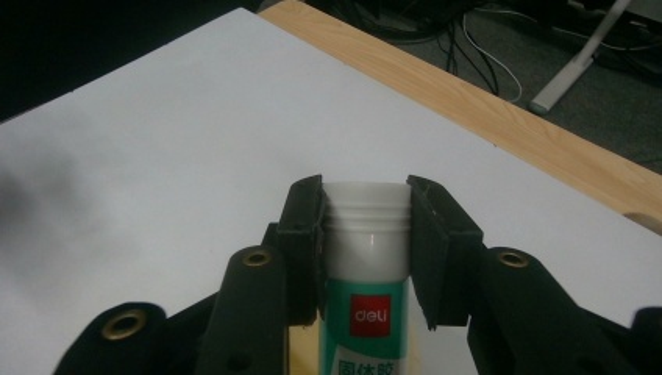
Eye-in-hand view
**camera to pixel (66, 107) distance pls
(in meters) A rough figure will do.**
0.37m.

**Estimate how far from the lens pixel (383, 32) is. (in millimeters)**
About 1488mm from the camera.

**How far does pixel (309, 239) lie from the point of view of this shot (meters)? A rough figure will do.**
Estimated at 0.07m.

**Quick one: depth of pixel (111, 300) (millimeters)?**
About 253mm from the camera.

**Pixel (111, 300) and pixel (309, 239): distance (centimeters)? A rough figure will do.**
I'd say 25cm.

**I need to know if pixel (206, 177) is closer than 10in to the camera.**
no

